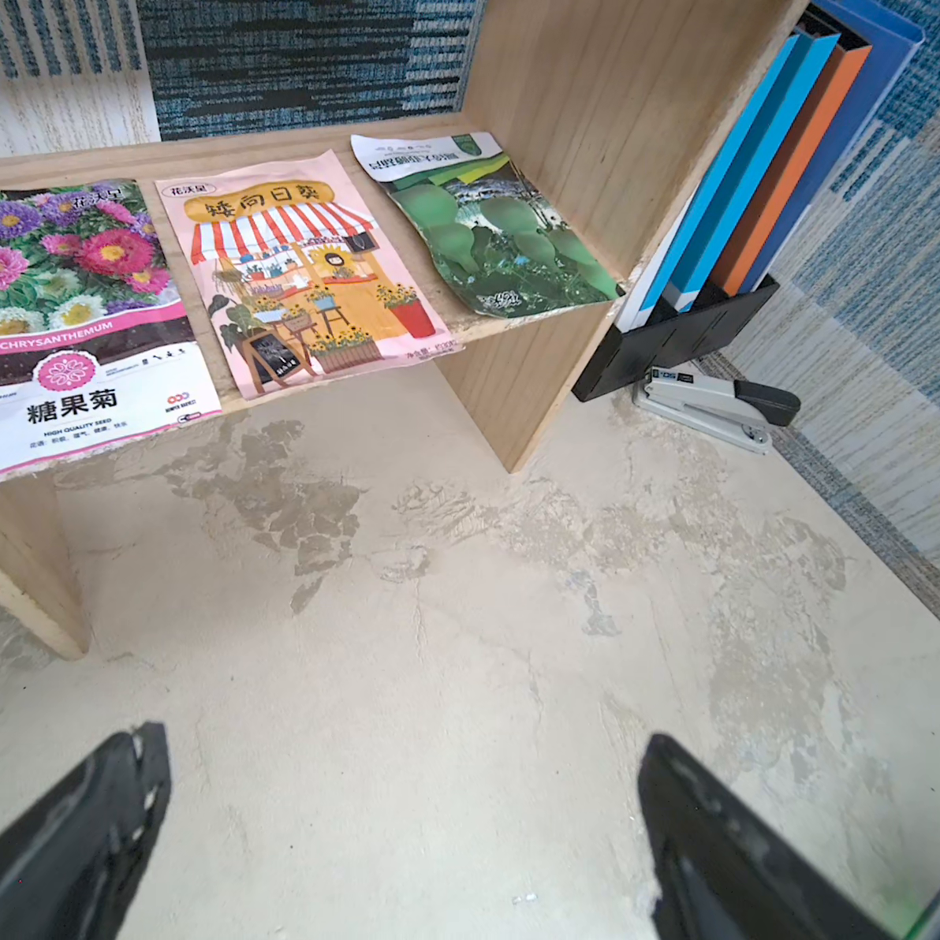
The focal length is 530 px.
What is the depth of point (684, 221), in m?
0.436
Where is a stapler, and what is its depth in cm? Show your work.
Position in the image: (737, 412)
Edges: (647, 374), (783, 426)
Apparent span = sqrt((783 - 647)**2 + (426 - 374)**2) = 146 px
Actual span ~ 14.3 cm
Distance = focal length * actual span / apparent span = 530 * 14.3 / 146 = 51.9 cm
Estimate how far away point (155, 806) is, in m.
0.090
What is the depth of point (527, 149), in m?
0.372
